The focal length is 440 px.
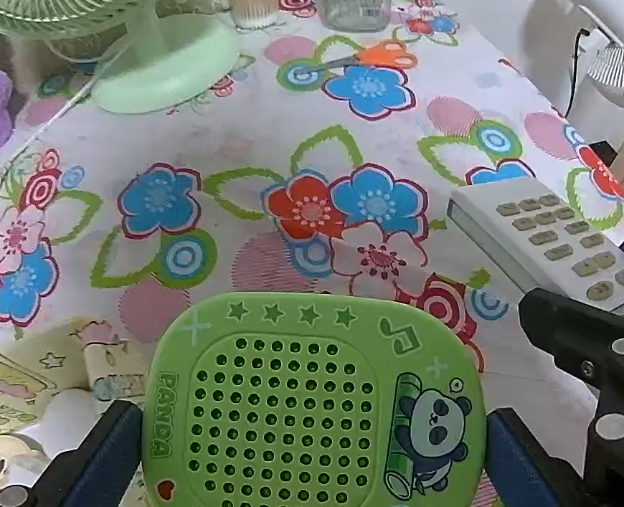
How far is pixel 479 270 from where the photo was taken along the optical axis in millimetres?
297

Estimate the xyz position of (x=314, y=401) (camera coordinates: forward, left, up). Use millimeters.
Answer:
(108, -1, -38)

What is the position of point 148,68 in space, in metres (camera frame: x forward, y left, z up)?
(0.409, 0.168, 0.195)

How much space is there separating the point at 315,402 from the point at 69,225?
1.043 feet

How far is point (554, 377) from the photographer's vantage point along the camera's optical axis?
0.833 ft

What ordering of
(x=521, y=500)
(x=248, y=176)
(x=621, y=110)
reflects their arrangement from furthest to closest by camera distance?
(x=621, y=110), (x=248, y=176), (x=521, y=500)

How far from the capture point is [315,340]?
0.113 meters

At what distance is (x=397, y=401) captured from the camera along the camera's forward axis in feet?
0.349

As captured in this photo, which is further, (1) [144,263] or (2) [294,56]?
(2) [294,56]

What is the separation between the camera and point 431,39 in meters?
0.447

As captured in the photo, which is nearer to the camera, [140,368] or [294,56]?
[140,368]

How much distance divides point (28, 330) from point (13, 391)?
0.109m

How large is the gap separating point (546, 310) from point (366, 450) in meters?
0.065

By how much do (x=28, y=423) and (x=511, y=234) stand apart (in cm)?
28.9

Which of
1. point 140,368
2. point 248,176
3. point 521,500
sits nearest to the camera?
point 521,500

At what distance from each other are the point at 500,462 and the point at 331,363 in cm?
5.1

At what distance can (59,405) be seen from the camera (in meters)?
0.215

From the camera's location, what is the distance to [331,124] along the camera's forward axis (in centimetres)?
37.6

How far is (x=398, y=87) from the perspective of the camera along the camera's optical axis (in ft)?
1.313

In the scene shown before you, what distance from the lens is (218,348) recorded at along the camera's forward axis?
11.2 centimetres

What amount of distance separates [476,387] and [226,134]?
32.8 cm

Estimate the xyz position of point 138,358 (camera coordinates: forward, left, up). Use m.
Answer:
(0.229, 0.098, -0.058)

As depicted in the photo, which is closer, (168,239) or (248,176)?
(168,239)
